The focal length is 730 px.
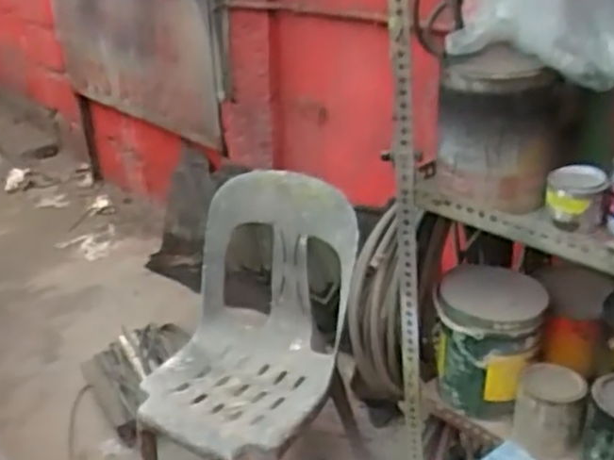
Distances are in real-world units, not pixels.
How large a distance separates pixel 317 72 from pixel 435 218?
32.50 inches

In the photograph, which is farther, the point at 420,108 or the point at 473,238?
the point at 420,108

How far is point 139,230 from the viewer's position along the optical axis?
276.8 centimetres

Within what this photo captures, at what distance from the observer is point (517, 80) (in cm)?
90.9

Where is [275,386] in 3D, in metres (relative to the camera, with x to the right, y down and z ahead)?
(-0.065, 0.329, 1.522)

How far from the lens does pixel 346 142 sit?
191.6 centimetres

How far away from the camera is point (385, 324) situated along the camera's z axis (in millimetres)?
1221

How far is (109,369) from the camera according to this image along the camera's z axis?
6.449ft

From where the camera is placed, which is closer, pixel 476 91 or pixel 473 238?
pixel 476 91

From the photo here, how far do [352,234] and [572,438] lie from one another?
1.747 feet

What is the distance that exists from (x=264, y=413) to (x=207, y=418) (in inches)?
4.60

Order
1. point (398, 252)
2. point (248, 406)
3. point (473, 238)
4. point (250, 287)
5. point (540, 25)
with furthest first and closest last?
point (250, 287)
point (248, 406)
point (473, 238)
point (398, 252)
point (540, 25)

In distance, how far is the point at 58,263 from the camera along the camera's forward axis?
2.578 metres

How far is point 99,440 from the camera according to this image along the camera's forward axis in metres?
1.918

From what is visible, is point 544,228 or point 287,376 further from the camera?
point 287,376

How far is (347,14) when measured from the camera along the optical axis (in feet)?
5.420

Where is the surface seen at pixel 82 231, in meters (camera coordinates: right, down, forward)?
(-0.872, 0.006, 2.791)

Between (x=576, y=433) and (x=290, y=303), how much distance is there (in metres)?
0.685

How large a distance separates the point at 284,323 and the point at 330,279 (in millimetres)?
486

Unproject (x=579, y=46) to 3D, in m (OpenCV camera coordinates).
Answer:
(0.321, -0.217, 0.875)

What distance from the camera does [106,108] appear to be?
269.6 cm

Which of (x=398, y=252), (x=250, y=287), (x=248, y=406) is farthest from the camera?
(x=250, y=287)

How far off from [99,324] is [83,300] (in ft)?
0.410
